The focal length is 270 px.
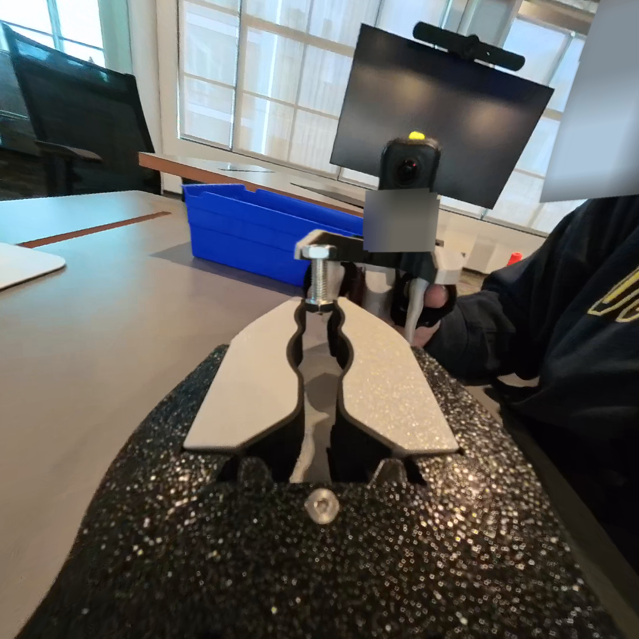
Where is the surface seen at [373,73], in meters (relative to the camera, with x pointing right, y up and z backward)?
(0.448, 2.025, -2.209)

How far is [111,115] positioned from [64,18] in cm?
358.0

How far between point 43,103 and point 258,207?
49.38 inches

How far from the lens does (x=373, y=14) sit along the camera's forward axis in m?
2.983

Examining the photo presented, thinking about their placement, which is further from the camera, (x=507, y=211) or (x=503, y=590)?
(x=507, y=211)

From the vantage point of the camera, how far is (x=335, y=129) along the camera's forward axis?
3520 mm

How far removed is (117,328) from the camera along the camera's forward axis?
24.4 centimetres

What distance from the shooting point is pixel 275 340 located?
0.097m

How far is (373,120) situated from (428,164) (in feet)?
8.961

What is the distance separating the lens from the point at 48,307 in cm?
24.6

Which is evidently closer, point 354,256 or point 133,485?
point 133,485

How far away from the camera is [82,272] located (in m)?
0.312

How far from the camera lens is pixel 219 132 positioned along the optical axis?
11.783 ft

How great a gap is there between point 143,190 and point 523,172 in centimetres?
435.1

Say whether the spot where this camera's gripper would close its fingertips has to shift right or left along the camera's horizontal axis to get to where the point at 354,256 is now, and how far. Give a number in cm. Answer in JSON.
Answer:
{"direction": "right", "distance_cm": 2.3}

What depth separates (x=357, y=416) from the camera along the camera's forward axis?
71mm

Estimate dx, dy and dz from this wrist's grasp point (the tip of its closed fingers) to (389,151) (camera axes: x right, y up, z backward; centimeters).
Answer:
(5.6, 12.4, -6.8)

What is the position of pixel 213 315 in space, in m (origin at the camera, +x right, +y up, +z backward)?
(-0.119, 0.004, -0.300)

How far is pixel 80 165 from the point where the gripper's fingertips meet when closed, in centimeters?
146.4

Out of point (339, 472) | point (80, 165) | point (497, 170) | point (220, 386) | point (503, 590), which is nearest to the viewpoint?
point (503, 590)

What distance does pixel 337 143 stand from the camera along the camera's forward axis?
2.460 metres

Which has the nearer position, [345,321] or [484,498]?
[484,498]

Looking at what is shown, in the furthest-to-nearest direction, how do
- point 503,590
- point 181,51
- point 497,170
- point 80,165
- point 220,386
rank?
1. point 181,51
2. point 497,170
3. point 80,165
4. point 220,386
5. point 503,590

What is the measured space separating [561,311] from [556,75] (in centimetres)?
459.5

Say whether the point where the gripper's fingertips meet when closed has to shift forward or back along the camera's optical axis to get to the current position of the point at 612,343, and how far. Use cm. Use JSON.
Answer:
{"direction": "forward", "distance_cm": 5.2}

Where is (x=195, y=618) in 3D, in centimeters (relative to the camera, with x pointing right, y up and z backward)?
(-1.8, -4.2, -3.8)

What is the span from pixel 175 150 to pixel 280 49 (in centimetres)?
180.9
